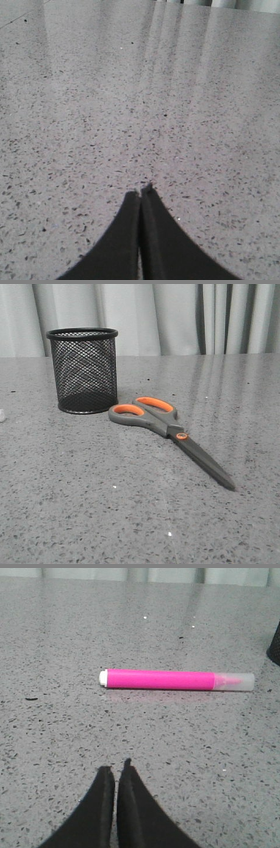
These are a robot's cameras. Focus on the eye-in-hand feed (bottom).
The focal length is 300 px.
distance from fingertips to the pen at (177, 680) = 0.155 m
